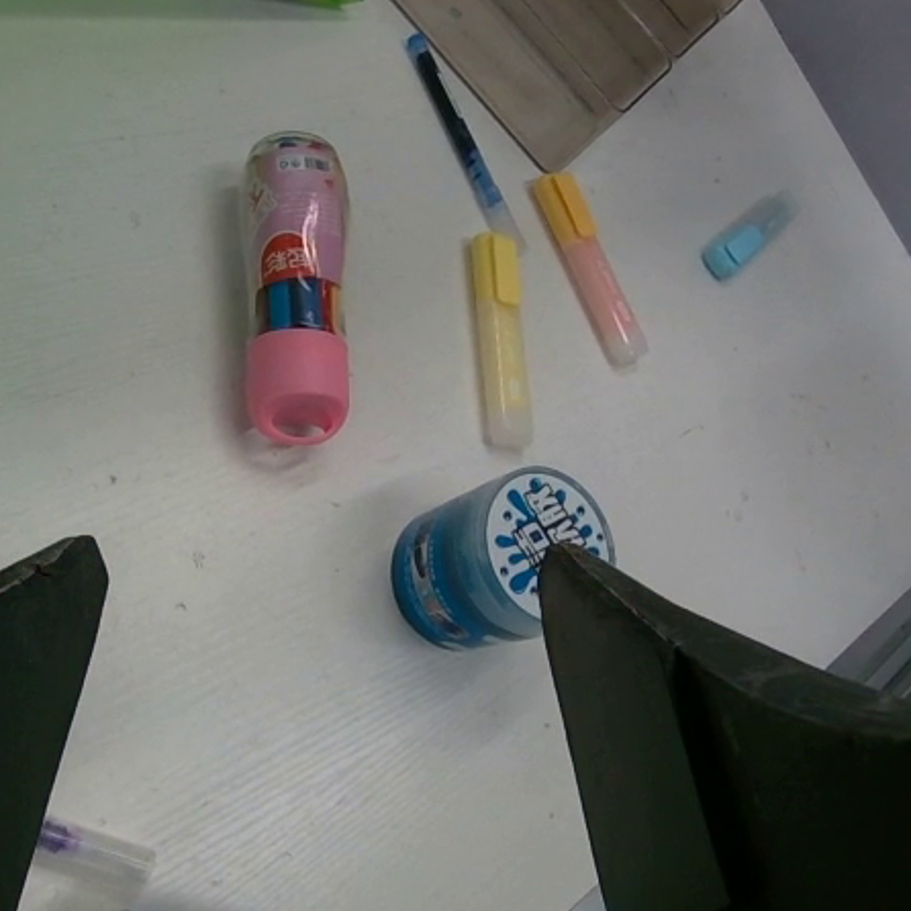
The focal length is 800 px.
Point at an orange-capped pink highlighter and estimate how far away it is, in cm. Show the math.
Position in the image: (572, 225)
Opposite edges: (549, 174), (632, 365)
Span in pixels = sqrt((632 - 549)**2 + (365 - 174)**2) = 208 px
Physical span ~ 11.9 cm
Depth = focal length * physical span / span in pixels = 800 * 11.9 / 208 = 45.8 cm
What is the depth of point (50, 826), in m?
0.266
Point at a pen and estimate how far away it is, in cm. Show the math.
Position in the image: (491, 201)
Opposite edges: (412, 35), (507, 234)
Span in pixels = sqrt((507 - 412)**2 + (234 - 35)**2) = 221 px
Physical span ~ 12.9 cm
Depth = focal length * physical span / span in pixels = 800 * 12.9 / 221 = 46.7 cm
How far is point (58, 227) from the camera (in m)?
0.332
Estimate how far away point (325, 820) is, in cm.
30.8
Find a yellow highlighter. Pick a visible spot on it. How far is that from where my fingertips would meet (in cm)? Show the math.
Where the fingertips would meet: pixel (317, 559), depth ~ 14.9 cm
Yellow highlighter: pixel (495, 268), depth ~ 41.4 cm
Forward = object depth - fingertip depth = 41.4 - 14.9 = 26.5 cm
Right of the fingertips ~ 8.2 cm
Down from the fingertips ~ -12.0 cm
Distance = sqrt(forward**2 + right**2 + down**2) = sqrt(26.5**2 + 8.2**2 + (-12.0)**2) = 30.2 cm
